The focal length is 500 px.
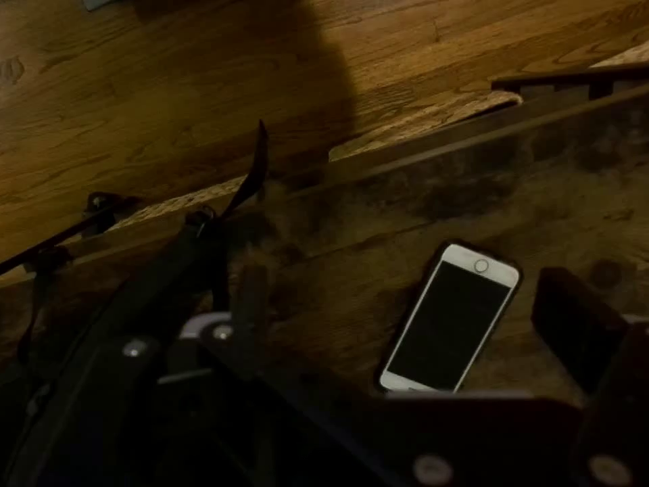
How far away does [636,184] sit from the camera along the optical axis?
1.245 feet

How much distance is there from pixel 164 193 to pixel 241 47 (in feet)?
1.23

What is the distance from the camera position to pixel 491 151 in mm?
373

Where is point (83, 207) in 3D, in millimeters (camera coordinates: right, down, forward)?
(-575, -86, 1169)

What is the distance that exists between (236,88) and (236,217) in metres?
0.78

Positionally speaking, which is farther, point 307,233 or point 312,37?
point 312,37

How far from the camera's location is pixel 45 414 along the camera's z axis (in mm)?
295

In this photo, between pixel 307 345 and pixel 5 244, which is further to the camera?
pixel 5 244

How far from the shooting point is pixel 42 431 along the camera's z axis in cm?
29.2

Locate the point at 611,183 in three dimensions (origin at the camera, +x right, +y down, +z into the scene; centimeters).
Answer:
(21.6, -4.5, 38.0)

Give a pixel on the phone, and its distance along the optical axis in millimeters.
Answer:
(450,318), 401 millimeters

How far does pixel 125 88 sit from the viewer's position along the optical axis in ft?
3.59

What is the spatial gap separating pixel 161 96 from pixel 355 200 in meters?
0.86

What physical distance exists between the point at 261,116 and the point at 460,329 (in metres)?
0.83

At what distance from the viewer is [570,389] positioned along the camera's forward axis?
42.8 cm

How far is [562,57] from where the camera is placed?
1068mm

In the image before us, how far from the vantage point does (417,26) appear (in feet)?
3.45

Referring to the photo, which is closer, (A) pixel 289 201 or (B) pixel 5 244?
(A) pixel 289 201
